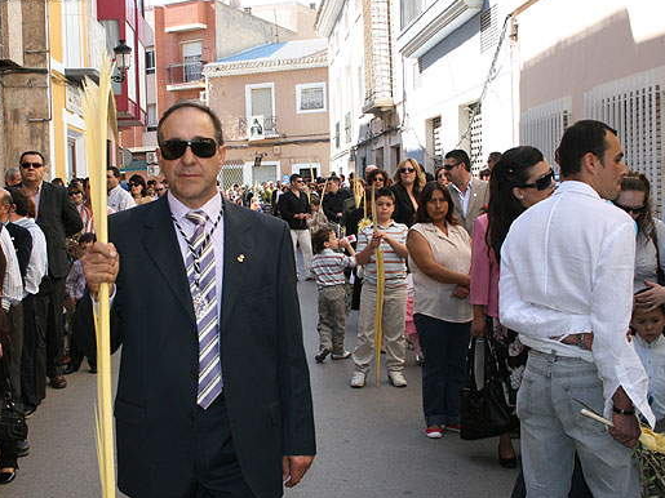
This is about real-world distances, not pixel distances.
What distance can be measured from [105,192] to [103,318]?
37cm

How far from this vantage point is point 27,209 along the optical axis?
6866mm

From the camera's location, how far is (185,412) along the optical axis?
257 cm

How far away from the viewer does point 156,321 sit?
2609mm

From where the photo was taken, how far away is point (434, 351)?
606cm

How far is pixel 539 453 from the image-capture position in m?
3.31

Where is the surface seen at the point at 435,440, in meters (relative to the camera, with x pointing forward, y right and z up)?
(6.00, 0.78, -1.46)

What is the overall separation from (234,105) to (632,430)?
4255cm

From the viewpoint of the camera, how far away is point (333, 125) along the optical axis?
127 ft

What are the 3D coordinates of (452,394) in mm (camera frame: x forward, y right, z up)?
(6115, 929, -1126)

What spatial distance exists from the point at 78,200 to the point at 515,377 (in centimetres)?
769

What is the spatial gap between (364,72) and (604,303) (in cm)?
2400

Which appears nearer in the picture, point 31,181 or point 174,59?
point 31,181

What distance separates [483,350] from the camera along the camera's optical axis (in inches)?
211

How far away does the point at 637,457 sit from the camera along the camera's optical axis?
3186mm

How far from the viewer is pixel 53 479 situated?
523 centimetres

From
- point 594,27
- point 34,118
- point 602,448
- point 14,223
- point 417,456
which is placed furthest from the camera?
point 34,118

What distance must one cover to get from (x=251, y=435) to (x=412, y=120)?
1871 cm

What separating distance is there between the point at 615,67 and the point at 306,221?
7293mm

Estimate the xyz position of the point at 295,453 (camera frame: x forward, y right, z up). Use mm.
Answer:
(2782, -134, -727)

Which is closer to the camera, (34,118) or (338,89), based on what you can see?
(34,118)

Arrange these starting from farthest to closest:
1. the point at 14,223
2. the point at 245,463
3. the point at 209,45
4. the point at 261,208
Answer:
the point at 209,45 → the point at 261,208 → the point at 14,223 → the point at 245,463

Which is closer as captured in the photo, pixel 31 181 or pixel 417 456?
pixel 417 456
